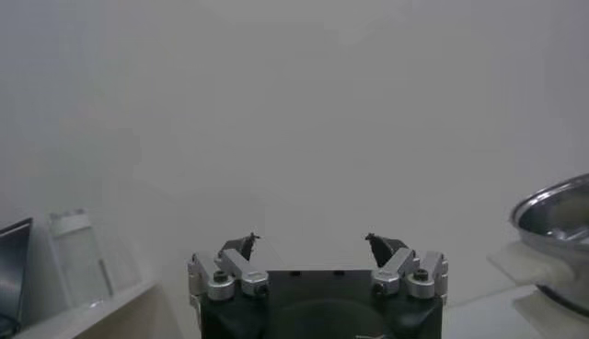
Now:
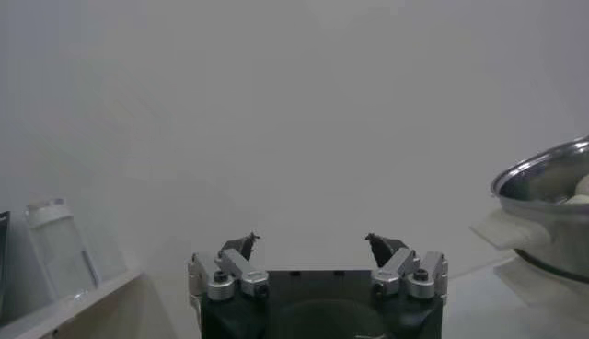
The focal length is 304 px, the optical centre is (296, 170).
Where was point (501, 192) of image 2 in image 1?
[520, 224]
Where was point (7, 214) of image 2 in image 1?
[30, 220]
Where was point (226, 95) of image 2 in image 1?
[244, 112]
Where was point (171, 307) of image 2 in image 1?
[182, 318]
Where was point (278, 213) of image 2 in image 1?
[291, 229]
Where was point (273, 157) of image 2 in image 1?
[288, 174]
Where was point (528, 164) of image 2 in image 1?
[548, 193]
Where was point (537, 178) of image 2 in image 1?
[557, 206]
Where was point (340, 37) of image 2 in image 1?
[357, 58]
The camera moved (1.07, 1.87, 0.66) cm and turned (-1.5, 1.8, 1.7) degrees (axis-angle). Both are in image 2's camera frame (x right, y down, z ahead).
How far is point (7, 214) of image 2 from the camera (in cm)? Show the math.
Match in image 1: (30, 220)
Lens distortion: small
With the camera's turn undone = (30, 220) rotated by (1.5, -1.8, -1.7) degrees = (15, 221)
Disparity in x = 15 - 7 = 8 px, too small to triangulate
Depth: about 64.1 cm
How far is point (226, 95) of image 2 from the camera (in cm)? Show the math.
Match in image 1: (244, 112)
Lens distortion: small
With the camera's turn undone = (244, 112) rotated by (1.5, -1.8, -1.7) degrees = (232, 105)
Disparity in y = 105 - 95 = 10 px
Pixels from centre = 105 - 170 = -65 px
Depth = (focal length * move down - pixels from centre * move ahead) / disparity = (304 * 1.87 - (-65) * 0.66) / 10 = (568.48 - (-42.9)) / 10 = 611.38 / 10 = 61.1 cm
